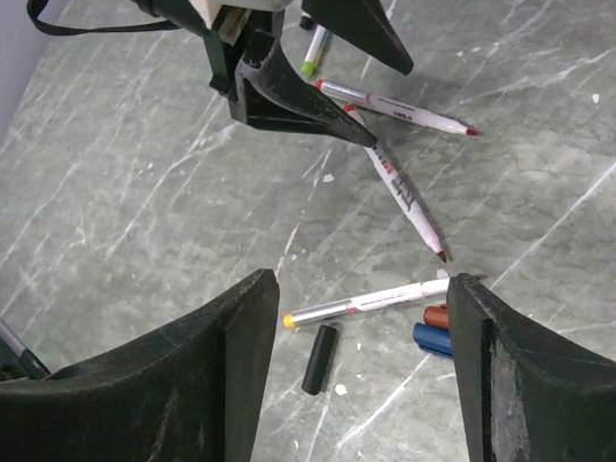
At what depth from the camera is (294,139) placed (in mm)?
382

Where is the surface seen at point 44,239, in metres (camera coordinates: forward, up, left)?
(0.562, -0.008, 0.271)

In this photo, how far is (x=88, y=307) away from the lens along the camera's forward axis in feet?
1.592

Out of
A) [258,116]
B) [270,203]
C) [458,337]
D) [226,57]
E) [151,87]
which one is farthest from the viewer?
[151,87]

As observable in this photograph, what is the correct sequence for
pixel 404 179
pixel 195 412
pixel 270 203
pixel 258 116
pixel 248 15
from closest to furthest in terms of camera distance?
pixel 195 412 < pixel 248 15 < pixel 258 116 < pixel 404 179 < pixel 270 203

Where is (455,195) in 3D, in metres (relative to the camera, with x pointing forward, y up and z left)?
(0.290, 0.021, -0.089)

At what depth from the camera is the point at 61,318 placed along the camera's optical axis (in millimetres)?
508

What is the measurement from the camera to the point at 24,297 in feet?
1.830

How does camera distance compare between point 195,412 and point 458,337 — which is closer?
point 195,412

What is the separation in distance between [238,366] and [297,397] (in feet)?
0.734

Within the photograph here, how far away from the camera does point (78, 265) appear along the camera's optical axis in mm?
513

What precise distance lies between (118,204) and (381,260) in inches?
11.55

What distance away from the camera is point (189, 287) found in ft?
1.346

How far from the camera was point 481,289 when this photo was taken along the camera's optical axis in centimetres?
11.8

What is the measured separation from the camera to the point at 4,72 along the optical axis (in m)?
0.674

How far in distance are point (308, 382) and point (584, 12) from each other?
0.908ft

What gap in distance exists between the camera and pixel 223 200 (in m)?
0.412

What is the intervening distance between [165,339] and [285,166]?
290 millimetres

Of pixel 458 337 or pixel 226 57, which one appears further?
pixel 226 57

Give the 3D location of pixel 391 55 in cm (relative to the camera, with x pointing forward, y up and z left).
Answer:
(30.2, 10.9, -5.2)

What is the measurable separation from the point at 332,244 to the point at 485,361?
0.247 metres

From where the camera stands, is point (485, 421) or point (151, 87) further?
point (151, 87)

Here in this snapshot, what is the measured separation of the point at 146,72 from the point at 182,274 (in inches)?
9.08
